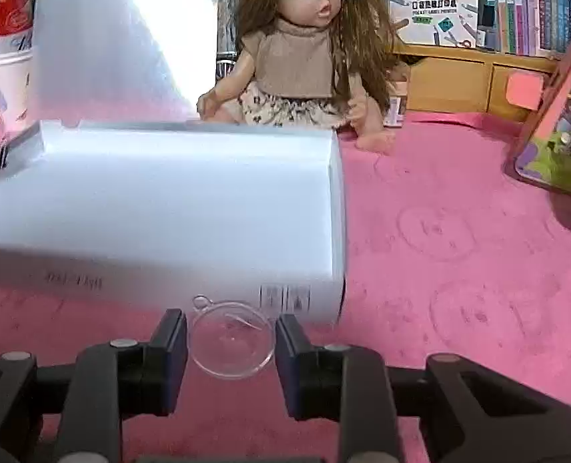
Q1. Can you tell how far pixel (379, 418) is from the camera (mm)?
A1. 72 mm

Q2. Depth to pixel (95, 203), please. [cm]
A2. 38 cm

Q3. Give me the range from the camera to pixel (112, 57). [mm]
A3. 523 mm

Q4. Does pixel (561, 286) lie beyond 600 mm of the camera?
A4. no

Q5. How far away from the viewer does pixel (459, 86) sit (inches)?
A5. 23 in

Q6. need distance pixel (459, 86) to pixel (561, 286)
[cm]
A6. 35 cm

